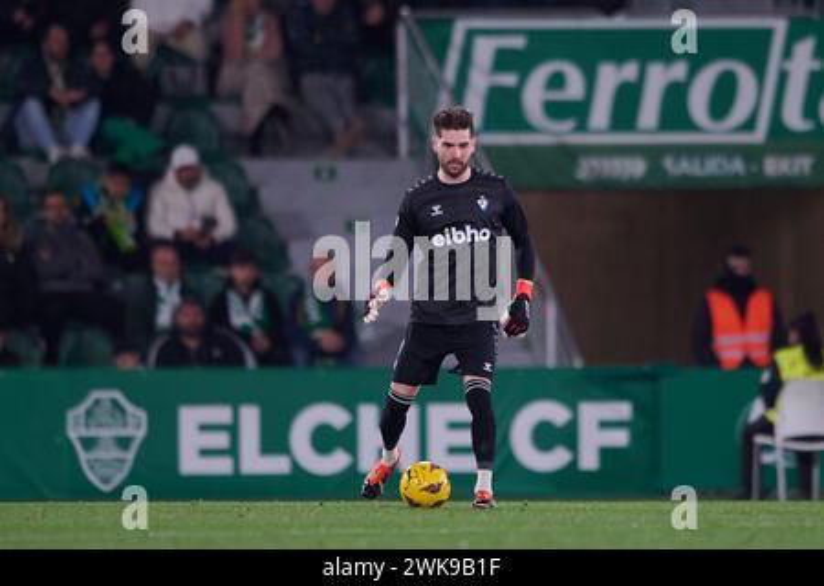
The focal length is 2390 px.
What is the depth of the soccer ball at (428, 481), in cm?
1336.7
